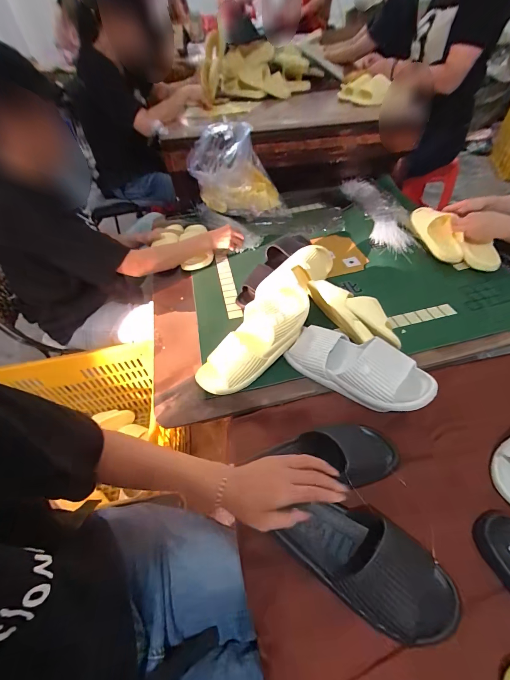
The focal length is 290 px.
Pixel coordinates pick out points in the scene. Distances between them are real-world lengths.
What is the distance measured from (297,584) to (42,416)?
0.406 meters

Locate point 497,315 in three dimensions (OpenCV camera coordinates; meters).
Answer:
(0.585, -0.059, 0.700)

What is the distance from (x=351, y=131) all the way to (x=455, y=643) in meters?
1.335

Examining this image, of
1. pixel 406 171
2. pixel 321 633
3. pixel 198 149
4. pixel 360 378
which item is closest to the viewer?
pixel 321 633

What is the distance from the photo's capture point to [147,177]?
1.332m

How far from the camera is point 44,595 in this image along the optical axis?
23.4cm

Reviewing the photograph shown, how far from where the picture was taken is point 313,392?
60.5 centimetres

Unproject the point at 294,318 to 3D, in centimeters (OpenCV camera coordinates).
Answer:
(8.4, -4.5, 61.6)

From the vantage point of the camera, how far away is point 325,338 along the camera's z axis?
0.615 meters

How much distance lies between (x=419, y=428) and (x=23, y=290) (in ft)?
3.684

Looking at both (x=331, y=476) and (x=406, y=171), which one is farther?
(x=406, y=171)

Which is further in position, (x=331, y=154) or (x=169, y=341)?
(x=331, y=154)

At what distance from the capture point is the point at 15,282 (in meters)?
0.853

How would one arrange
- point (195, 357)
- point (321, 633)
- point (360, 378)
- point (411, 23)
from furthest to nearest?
point (411, 23)
point (195, 357)
point (360, 378)
point (321, 633)

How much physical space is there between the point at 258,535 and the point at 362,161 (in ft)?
4.366

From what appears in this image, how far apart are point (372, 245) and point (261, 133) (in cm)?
58.7

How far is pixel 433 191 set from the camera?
2.158 metres

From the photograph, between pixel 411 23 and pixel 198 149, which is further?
pixel 411 23

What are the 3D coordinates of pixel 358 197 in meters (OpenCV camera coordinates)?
(0.394, -0.545, 1.110)

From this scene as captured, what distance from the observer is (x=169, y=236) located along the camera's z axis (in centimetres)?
95.9

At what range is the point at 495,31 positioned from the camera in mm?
1130

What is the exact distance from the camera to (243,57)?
4.259 feet

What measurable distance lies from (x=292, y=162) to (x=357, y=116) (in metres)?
0.279
